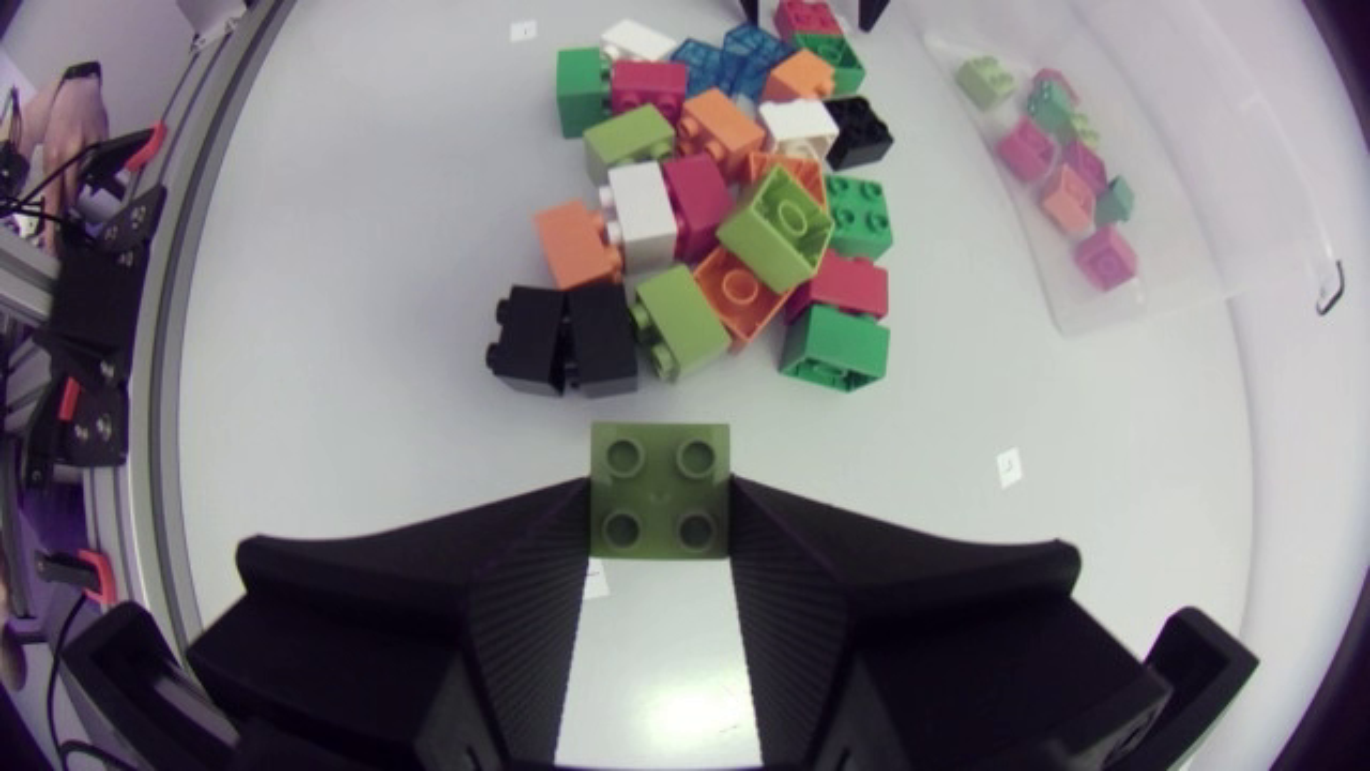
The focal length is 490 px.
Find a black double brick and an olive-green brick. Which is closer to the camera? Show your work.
Black double brick: at (561, 339), depth ≈ 16.1 cm
Olive-green brick: at (660, 493), depth ≈ 9.8 cm
Depths: 9.8 < 16.1
Answer: olive-green brick
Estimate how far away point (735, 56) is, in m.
0.191
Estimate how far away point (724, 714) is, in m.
0.155
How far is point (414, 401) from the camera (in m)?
0.176
